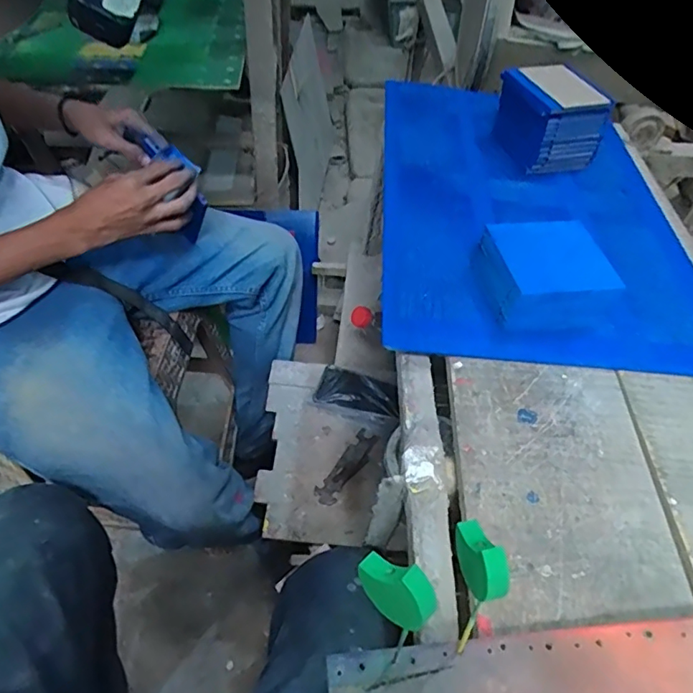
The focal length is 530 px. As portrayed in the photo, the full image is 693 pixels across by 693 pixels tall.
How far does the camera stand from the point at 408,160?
77.0cm

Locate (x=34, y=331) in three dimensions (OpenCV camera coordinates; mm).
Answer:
(-360, -18, 609)

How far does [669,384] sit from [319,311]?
0.923 m

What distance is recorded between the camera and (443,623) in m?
0.399

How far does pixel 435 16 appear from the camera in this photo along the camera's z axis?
145.4 cm

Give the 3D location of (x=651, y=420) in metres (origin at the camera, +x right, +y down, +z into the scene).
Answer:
(0.297, 0.072, 0.512)

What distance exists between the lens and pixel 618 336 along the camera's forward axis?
58.5cm

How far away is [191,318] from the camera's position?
2.677 feet

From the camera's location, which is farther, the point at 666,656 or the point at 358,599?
the point at 358,599

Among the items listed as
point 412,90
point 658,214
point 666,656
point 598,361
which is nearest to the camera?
point 666,656

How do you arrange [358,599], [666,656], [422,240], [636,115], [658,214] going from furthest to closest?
[636,115]
[658,214]
[422,240]
[358,599]
[666,656]

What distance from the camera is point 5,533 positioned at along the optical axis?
1.535 feet

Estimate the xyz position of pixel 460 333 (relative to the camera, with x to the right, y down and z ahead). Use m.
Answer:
(0.122, -0.013, 0.564)

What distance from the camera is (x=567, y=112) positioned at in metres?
0.718

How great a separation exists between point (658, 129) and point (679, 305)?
2.052ft

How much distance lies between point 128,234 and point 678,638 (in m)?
0.651

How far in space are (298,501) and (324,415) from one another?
0.149 m

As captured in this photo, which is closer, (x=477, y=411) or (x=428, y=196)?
(x=477, y=411)

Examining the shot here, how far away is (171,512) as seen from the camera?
1.881 feet

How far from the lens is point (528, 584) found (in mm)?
405

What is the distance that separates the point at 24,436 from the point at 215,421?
634mm

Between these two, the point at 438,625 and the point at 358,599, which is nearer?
the point at 438,625

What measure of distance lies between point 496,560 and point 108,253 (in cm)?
62.5
